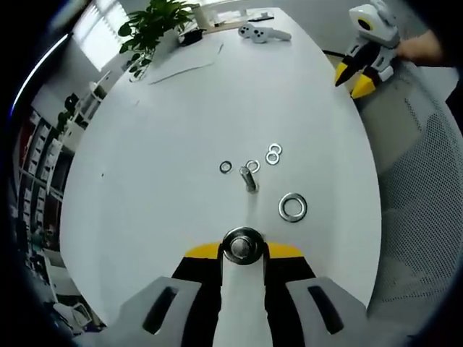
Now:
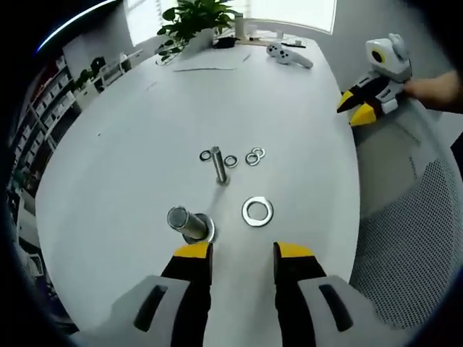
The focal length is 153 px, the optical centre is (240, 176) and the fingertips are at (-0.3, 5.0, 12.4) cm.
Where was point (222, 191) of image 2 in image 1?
[255, 199]
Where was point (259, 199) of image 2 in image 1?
[291, 196]
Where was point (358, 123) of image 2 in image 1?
[359, 95]
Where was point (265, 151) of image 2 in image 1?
[281, 145]
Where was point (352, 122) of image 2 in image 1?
[353, 95]
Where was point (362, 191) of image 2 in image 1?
[375, 156]
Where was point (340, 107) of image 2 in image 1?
[337, 81]
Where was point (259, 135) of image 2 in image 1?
[269, 130]
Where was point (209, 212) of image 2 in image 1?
[249, 221]
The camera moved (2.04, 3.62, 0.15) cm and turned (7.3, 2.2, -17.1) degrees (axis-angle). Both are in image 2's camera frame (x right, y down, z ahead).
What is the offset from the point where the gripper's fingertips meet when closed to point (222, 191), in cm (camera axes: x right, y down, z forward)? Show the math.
Same point in image 1: (255, 199)
Lens distortion: small
Without the rotation = (255, 199) rotated by (-7.3, -2.2, 17.1) degrees = (239, 222)
Parallax in y = 222 - 191 = 31 px
Pixels from centre = 222 - 176 = 46 px
Depth = (focal length * move down - pixels from centre * move ahead) / parallax = (153 * 3.62 - 46 * 0.15) / 31 = (553.86 - 6.9) / 31 = 546.96 / 31 = 17.6 cm
Right of the camera = (x - centre x) * depth / focal length = (222 - 240) * 17.6 / 153 = -2.1 cm
Down from the camera = (y - centre y) * depth / focal length = (191 - 176) * 17.6 / 153 = 1.7 cm
From the fingertips = (right, down, depth) - fingertips = (-2.1, 1.7, 17.6) - (-0.3, 5.0, 12.4) = (-1.8, -3.3, 5.2) cm
Would closing now pinch that exact spot? no
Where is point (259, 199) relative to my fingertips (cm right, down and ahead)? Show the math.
Same point in image 1: (291, 196)
Lens distortion: small
Without the rotation = (291, 196) rotated by (-7.3, -2.2, 17.1) degrees = (275, 229)
Parallax in y = 229 - 199 = 30 px
Pixels from centre = 229 - 176 = 53 px
Depth = (focal length * move down - pixels from centre * move ahead) / parallax = (153 * 3.62 - 53 * 0.15) / 30 = (553.86 - 7.95) / 30 = 545.91 / 30 = 18.2 cm
Right of the camera ~ 2.3 cm
Down from the camera ~ 2.9 cm
From the fingertips = (right, down, depth) - fingertips = (2.3, 2.9, 18.2) - (-0.3, 5.0, 12.4) = (2.6, -2.1, 5.8) cm
Would closing now pinch that exact spot? no
